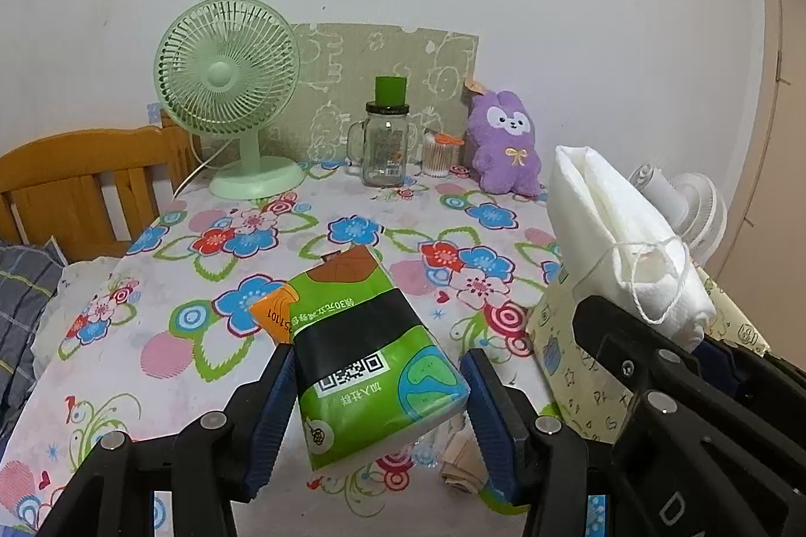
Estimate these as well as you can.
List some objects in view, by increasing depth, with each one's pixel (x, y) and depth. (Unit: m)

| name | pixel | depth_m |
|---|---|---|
| white cloth bundle | [615, 246] | 0.095 |
| glass mason jar | [378, 143] | 0.557 |
| purple plush toy | [502, 133] | 0.586 |
| cotton swab container | [440, 150] | 0.624 |

